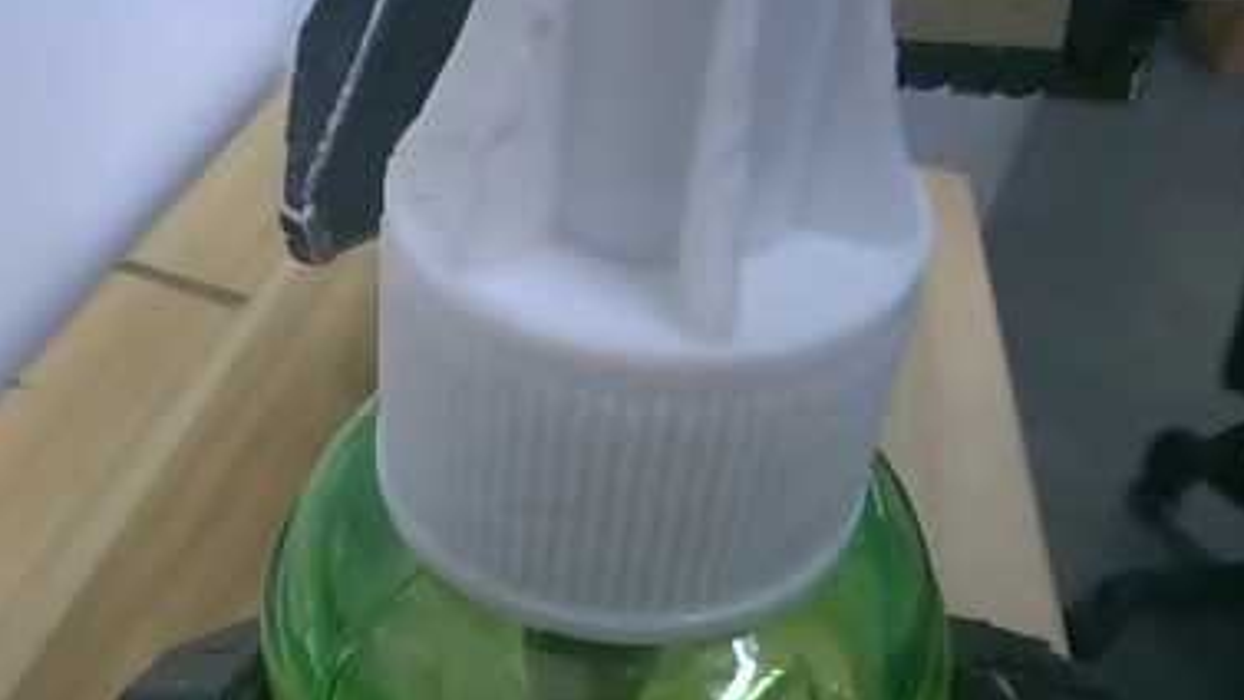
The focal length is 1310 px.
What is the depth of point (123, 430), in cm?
36.2
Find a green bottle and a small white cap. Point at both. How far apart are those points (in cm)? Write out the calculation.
Green bottle: at (605, 615), depth ~ 6.2 cm
Small white cap: at (654, 236), depth ~ 5.6 cm
Offset in the image plane ~ 1.7 cm
Depth offset = 6.2 - 5.6 = 0.6 cm
Straight-line distance = sqrt(offset in the image plane**2 + depth offset**2) = sqrt(1.7**2 + 0.6**2) = 1.8 cm
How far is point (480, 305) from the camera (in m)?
0.056
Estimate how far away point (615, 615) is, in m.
0.062
